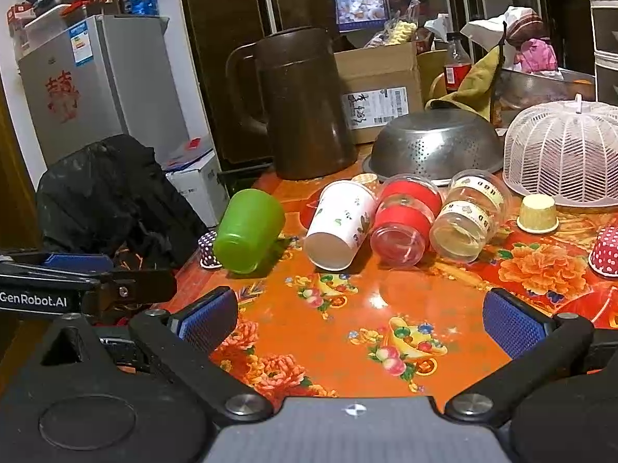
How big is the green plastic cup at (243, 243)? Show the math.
Physical span ≈ 9.9 cm
Opposite edges: (230, 272), (266, 193)
Span in pixels = sqrt((266 - 230)^2 + (272 - 193)^2) = 87 px
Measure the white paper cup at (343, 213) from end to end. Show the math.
Physical span ≈ 9.9 cm
Opposite edges: (323, 268), (356, 181)
Span in pixels = sqrt((356 - 323)^2 + (268 - 181)^2) = 93 px
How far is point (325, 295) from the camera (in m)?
0.362
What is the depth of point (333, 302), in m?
0.349
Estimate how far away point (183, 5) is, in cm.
111.1
